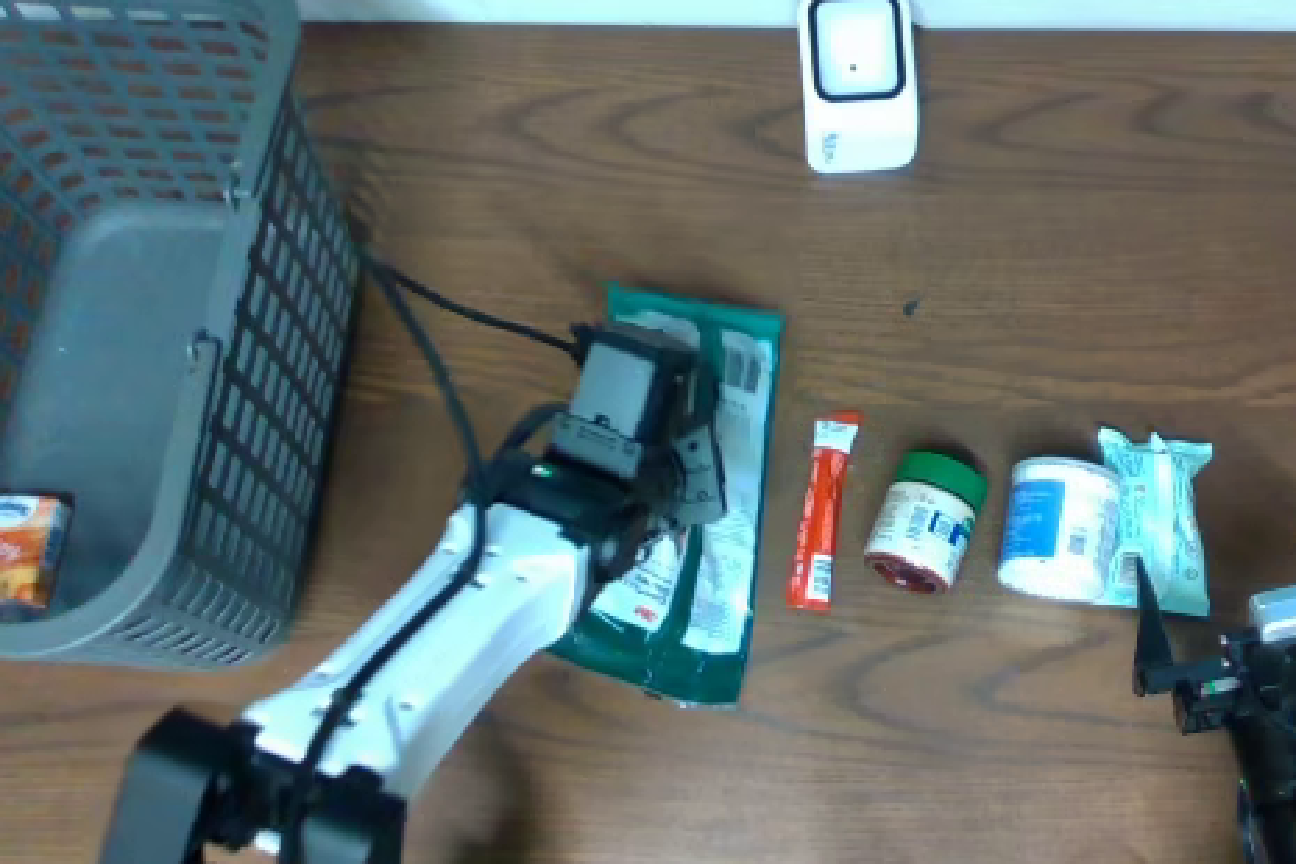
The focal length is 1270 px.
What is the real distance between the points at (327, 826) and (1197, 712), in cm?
47.6
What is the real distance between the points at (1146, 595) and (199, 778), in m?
0.51
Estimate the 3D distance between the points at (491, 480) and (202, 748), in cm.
20.7
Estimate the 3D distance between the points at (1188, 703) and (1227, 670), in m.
0.03
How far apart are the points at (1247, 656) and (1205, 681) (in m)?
0.03
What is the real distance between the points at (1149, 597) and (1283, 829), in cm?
14.4
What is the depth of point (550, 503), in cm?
60.3
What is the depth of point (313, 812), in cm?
42.0
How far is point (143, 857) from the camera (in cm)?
42.6
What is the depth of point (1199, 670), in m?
0.70
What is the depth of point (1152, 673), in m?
0.71
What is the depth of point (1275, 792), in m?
0.68
